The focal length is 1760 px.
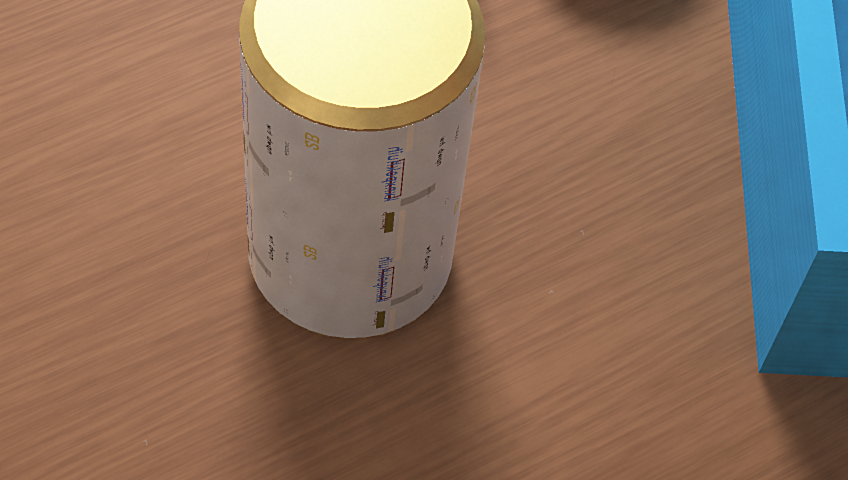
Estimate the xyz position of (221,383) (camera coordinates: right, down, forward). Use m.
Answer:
(-0.063, 0.044, 0.546)

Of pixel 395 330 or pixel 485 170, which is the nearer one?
pixel 395 330

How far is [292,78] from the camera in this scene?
0.458m

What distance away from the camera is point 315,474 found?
53.2 cm

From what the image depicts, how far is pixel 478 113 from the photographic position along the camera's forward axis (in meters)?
0.607

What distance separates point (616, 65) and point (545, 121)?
0.036 metres

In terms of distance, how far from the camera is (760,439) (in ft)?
1.798

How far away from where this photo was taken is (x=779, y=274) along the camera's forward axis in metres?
0.540

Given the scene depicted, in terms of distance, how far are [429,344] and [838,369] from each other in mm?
129

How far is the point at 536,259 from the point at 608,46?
9.4 centimetres

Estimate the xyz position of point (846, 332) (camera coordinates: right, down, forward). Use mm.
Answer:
(129, 28, 536)

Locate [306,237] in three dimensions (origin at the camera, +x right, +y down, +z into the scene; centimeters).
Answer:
(-3.4, -0.1, 50.7)

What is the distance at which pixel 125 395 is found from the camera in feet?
1.778

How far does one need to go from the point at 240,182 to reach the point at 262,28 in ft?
0.415

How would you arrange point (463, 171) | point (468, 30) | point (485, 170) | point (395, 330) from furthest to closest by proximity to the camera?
point (485, 170), point (395, 330), point (463, 171), point (468, 30)

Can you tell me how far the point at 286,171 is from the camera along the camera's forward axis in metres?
0.484

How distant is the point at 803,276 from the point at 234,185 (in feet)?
0.624

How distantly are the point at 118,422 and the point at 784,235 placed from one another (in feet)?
0.691

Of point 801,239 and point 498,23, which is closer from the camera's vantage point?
point 801,239

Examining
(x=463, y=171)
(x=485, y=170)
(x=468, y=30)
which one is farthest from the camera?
(x=485, y=170)

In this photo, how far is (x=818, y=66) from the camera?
0.531 metres

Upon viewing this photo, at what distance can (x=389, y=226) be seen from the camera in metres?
0.499
